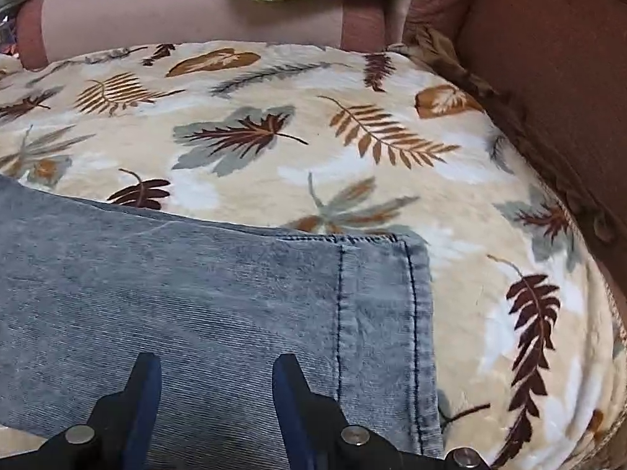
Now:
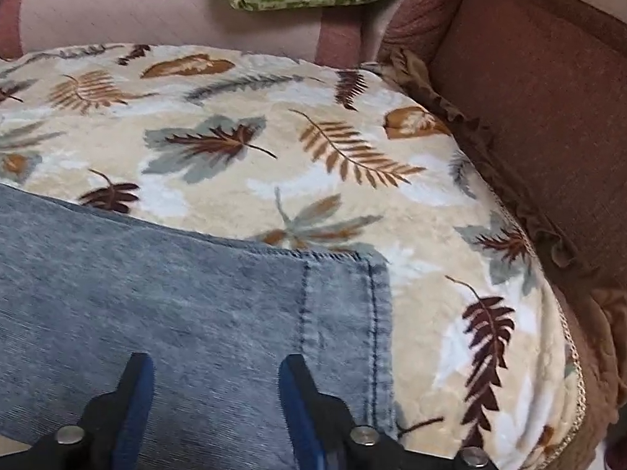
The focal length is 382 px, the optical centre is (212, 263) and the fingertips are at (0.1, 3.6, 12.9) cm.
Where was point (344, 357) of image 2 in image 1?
[383, 344]
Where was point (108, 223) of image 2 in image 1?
[138, 220]
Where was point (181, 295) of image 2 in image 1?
[213, 286]
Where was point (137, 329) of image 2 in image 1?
[168, 323]
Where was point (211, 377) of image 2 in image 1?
[245, 369]
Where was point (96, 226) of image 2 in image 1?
[126, 223]
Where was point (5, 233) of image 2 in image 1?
[36, 236]
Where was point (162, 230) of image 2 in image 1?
[192, 222]
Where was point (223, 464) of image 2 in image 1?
[256, 458]
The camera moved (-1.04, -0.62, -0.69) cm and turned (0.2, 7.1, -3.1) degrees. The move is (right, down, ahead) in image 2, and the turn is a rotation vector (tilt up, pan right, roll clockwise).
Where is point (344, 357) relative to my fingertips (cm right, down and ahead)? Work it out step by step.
Same point in image 1: (383, 344)
Lens distortion: too large to triangulate
Depth ≈ 23.4 cm
Right of the camera ≈ 8.6 cm
Down from the camera ≈ 6.2 cm
Offset = (right, down, depth) - fingertips = (8.6, 6.2, 23.4) - (0.1, 3.6, 12.9) = (8.5, 2.6, 10.5) cm
Between the fingers? no
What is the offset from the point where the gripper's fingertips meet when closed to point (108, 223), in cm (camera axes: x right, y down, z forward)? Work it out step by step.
Same point in image 1: (138, 220)
Lens distortion: too large to triangulate
Depth ≈ 30.0 cm
Right of the camera ≈ -8.4 cm
Down from the camera ≈ -3.2 cm
Offset = (right, down, depth) - fingertips = (-8.4, -3.2, 30.0) - (0.1, 3.6, 12.9) = (-8.5, -6.8, 17.1) cm
Between the fingers? no
